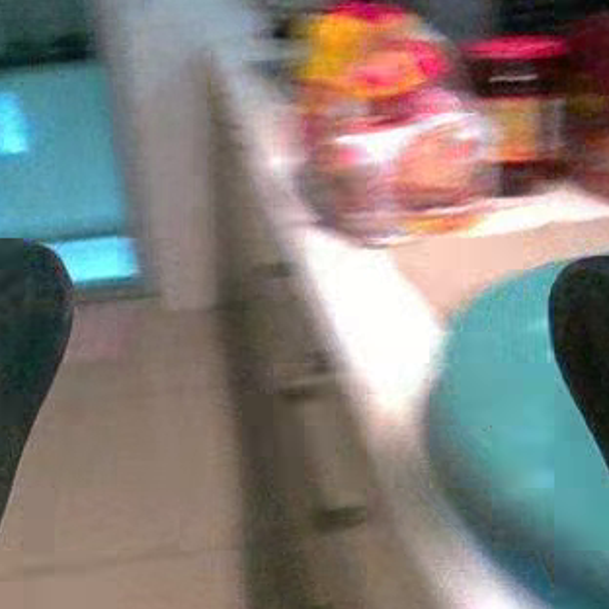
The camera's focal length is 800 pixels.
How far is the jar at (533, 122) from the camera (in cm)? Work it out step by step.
True size ≈ 9.9 cm
Edges: (512, 35), (547, 177)
Size in the image = √((547 - 512)² + (177 - 35)²) = 146 px
Depth = focal length × true size / size in the image = 800 × 9.9 / 146 = 54.2 cm
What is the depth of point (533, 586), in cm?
21.7
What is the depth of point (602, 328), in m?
0.09
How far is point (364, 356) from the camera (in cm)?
35.9
